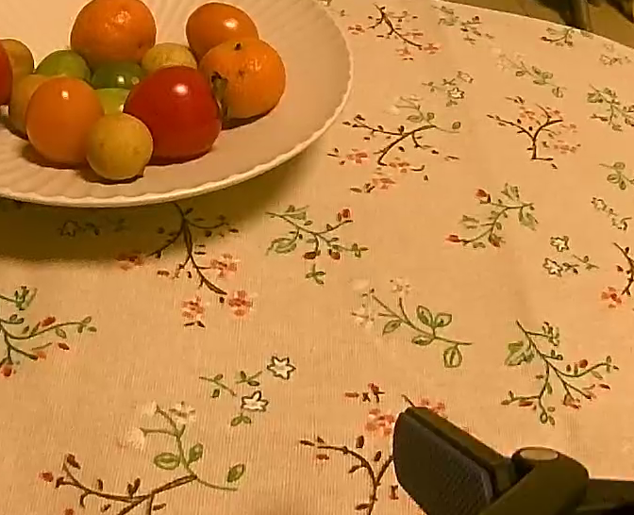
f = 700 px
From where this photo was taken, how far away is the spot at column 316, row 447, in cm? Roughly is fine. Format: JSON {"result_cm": 22}
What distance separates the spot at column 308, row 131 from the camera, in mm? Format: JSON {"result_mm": 269}
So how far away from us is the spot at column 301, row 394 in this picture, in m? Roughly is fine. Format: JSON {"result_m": 0.24}
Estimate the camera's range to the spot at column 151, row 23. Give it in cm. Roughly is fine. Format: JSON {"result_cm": 32}
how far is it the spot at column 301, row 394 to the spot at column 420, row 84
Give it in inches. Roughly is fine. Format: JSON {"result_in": 8}
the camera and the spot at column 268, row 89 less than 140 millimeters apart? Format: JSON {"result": false}
